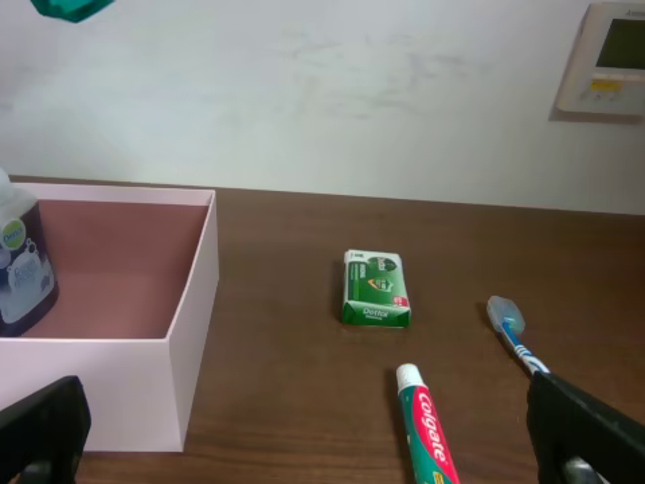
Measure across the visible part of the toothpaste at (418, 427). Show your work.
Actual size ≈ 2.3 cm
Opposite edges: (405, 432), (440, 421)
Apparent size = √((440 − 405)² + (432 − 421)²) = 37 px
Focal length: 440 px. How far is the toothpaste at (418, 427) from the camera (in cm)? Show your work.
Distance from the camera = focal length × actual size ÷ apparent size = 440 × 2.3 ÷ 37 = 27.4 cm
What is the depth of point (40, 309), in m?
0.362
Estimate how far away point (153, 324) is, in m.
0.363
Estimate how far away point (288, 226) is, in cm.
53.3
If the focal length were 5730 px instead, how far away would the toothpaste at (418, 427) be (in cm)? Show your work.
Distance from the camera = focal length × actual size ÷ apparent size = 5730 × 2.3 ÷ 37 = 356.2 cm
